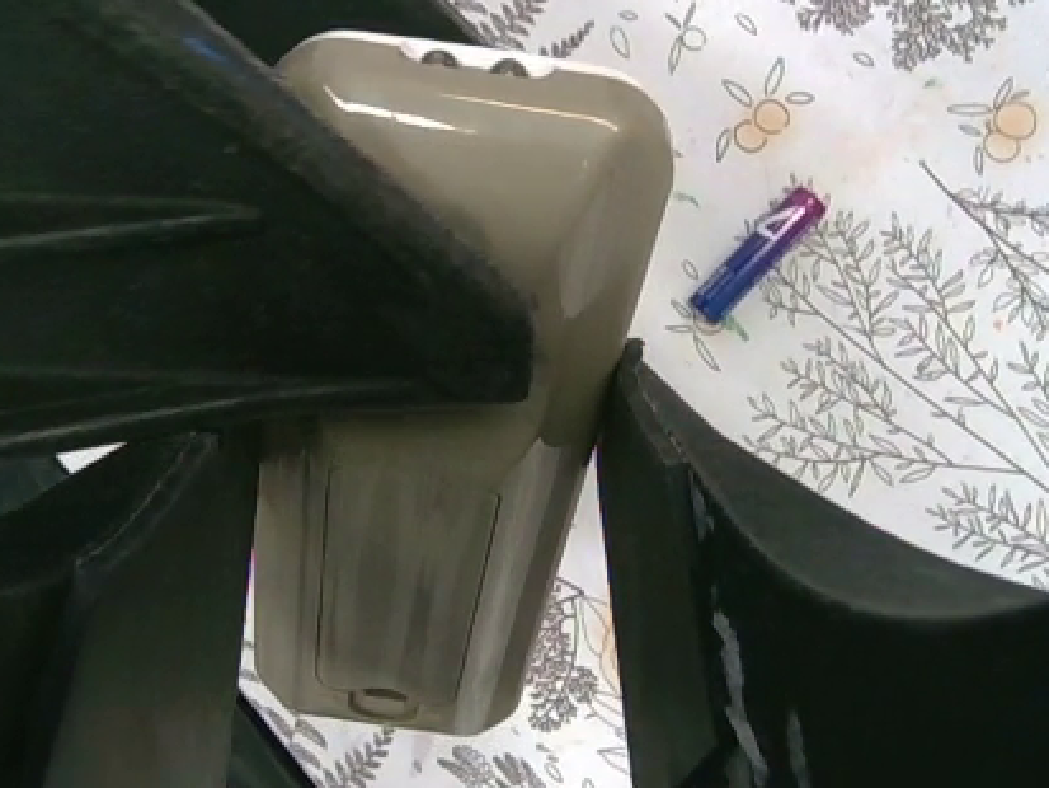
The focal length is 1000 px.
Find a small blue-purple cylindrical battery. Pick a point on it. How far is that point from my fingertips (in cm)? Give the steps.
Where the fingertips would meet: pixel (436, 378), depth ~ 14.9 cm
Small blue-purple cylindrical battery: pixel (803, 207), depth ~ 26.1 cm
Forward = object depth - fingertip depth = 26.1 - 14.9 = 11.2 cm
Right of the fingertips ~ 9.5 cm
Down from the fingertips ~ -3.0 cm
Distance = sqrt(forward**2 + right**2 + down**2) = sqrt(11.2**2 + 9.5**2 + (-3.0)**2) = 15.0 cm
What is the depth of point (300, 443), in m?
0.133
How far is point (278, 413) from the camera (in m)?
0.110
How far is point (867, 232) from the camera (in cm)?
26.4
